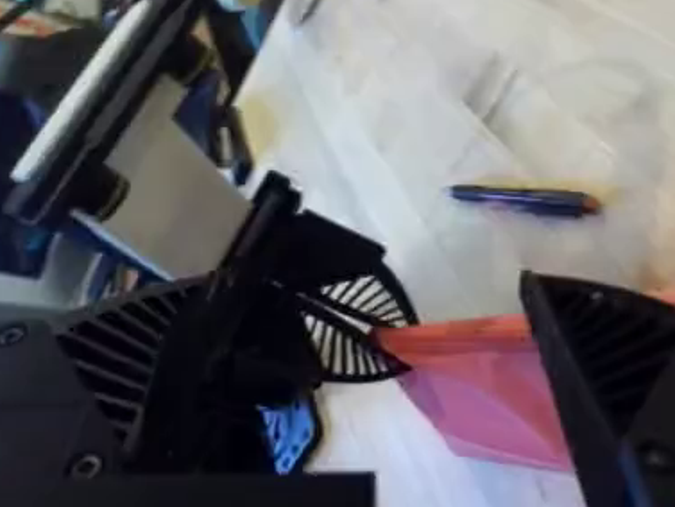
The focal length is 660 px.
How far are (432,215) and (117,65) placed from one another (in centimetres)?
32.1

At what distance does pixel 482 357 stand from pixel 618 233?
119mm

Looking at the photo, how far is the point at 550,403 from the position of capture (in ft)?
0.96

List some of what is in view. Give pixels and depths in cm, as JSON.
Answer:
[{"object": "bag", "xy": [504, 382], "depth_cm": 30.7}, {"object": "pen", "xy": [525, 196], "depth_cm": 41.7}]

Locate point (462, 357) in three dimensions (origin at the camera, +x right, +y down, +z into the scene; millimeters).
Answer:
(62, 51, 321)

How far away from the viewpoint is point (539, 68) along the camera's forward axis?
44.8 cm

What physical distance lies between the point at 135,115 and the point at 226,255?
11.0 cm

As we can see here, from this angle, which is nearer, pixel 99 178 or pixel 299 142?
pixel 99 178

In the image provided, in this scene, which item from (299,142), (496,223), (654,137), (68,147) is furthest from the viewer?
(299,142)

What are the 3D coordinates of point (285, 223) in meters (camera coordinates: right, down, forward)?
(-0.028, -0.017, 0.358)

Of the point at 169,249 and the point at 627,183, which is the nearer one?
the point at 169,249

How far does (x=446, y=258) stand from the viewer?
0.49 meters

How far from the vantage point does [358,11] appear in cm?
73.9

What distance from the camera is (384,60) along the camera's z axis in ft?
2.15

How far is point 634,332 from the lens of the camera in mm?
142

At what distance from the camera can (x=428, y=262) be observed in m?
0.51

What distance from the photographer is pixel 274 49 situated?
0.95 m

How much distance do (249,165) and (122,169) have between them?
668 mm
